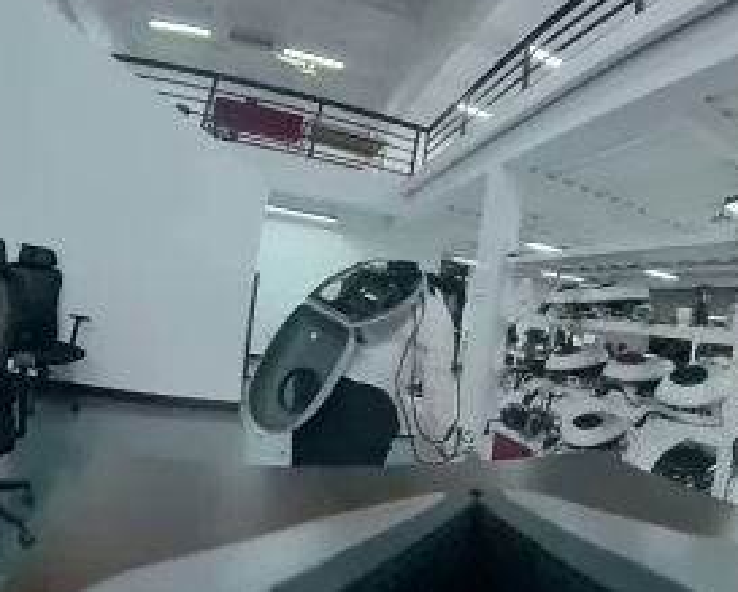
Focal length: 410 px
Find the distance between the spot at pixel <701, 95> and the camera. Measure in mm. 1511 mm
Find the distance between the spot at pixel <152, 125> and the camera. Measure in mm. 3313 mm
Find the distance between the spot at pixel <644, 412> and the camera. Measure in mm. 1502 mm
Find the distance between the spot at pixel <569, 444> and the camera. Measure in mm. 2053 mm
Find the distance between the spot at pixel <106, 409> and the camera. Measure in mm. 3038 mm
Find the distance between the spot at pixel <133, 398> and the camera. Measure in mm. 3322 mm
